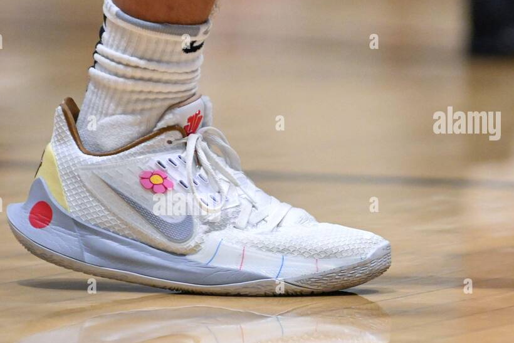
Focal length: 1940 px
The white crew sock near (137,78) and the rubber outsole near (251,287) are 0.6 ft apart.
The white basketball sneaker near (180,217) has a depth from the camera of 5.1 ft.
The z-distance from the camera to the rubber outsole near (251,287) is 5.1 ft.
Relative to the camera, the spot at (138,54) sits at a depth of 5.1 ft.
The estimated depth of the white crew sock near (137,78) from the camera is 5.1 ft.
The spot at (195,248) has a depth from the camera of 5.1 ft.
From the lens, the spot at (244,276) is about 5.1 ft away.
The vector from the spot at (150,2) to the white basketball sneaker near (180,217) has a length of 0.6 ft.
